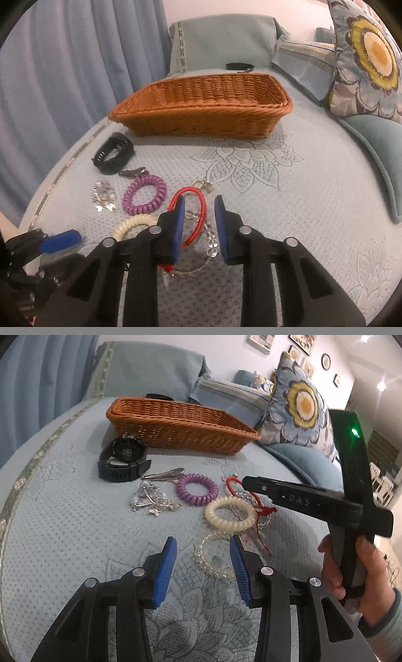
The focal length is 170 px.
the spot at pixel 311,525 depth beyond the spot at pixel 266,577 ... 15 centimetres
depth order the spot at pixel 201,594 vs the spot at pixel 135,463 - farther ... the spot at pixel 135,463
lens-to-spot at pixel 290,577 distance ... 14 centimetres
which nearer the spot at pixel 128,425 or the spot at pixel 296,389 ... the spot at pixel 128,425
